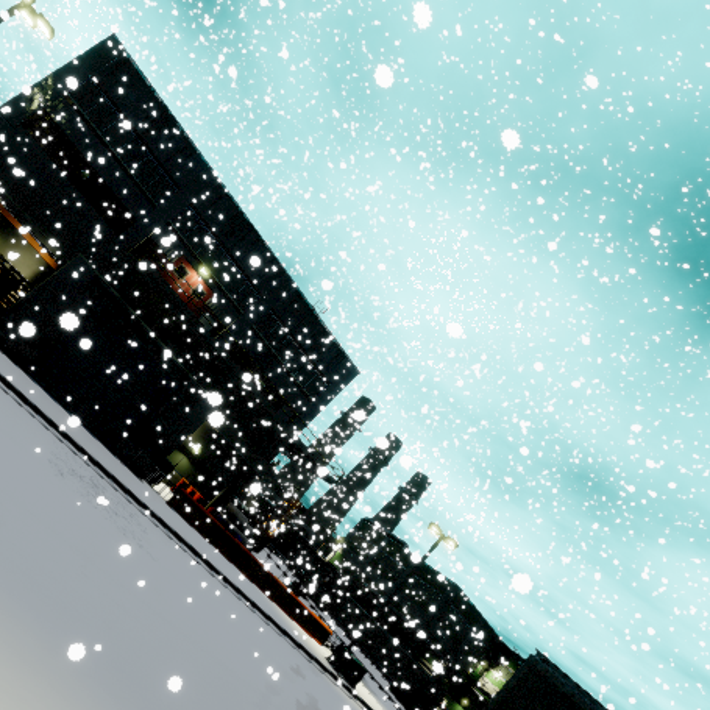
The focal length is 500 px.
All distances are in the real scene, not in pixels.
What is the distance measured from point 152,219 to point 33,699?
2802 cm

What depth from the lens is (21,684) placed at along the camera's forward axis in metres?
4.74

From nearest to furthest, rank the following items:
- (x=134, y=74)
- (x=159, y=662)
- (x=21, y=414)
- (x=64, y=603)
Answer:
(x=64, y=603) < (x=159, y=662) < (x=21, y=414) < (x=134, y=74)

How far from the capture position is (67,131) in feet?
87.0

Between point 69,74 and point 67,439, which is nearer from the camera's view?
point 67,439

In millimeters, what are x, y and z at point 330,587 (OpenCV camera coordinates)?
(-4065, 35645, 73702)

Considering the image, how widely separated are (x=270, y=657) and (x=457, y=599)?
198 ft

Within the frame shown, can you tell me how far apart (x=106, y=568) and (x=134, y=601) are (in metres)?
0.92

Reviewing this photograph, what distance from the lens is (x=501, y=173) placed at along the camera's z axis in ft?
27.0

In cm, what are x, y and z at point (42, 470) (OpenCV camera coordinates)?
(-777, 288, 1156)

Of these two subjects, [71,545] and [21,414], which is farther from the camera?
[21,414]

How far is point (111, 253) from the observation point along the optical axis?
91.0 ft

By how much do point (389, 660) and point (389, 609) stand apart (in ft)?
75.3

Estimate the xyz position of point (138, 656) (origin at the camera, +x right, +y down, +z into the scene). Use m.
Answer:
(-3.59, 4.98, 7.60)

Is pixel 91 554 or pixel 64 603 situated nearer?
pixel 64 603

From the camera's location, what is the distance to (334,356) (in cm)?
3599

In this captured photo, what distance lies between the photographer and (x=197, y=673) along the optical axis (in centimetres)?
918

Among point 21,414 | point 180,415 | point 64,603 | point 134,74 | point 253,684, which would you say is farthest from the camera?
point 134,74

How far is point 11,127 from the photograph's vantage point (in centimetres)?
2509

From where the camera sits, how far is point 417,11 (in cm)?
292

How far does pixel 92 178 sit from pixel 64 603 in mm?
26381

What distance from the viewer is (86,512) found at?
11737 mm

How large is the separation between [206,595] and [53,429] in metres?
7.61
